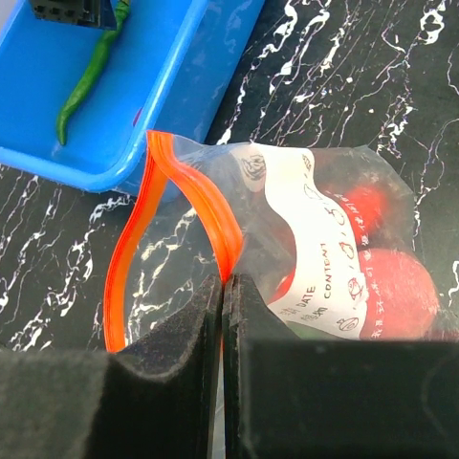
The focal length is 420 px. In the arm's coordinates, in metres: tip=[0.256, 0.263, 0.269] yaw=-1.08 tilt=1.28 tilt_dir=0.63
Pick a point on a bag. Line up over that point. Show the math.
Bag: pixel (291, 215)
Where the gripper would land: (355, 347)
Gap right in the image ≈ 0.018 m (measured in the arm's xy plane; from this camera angle, the point appears left of the landing spot)
Gap up in the image ≈ 0.034 m
Image right, in the arm's axes = (cos(yaw), sin(yaw)) = (cos(-1.08), sin(-1.08)) = (0.471, -0.882)
Image up, in the arm's axes = (-sin(yaw), cos(yaw)) = (0.882, 0.471)
Move = gap right × image right + gap up × image up = 0.018 × (0.471, -0.882) + 0.034 × (0.882, 0.471) = (0.038, 0.000) m
New position = tip + move = (0.256, 0.263) + (0.038, 0.000) = (0.294, 0.263) m
Length of the move = √(0.038² + 0.000²) = 0.038 m
Lined up to begin with (within 0.02 m)? 0.038 ≥ 0.02, so no
